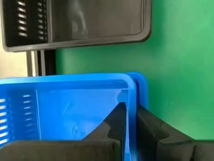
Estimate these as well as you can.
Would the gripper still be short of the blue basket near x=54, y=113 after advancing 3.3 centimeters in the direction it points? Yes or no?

yes

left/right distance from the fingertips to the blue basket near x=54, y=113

left: 8.9 centimeters

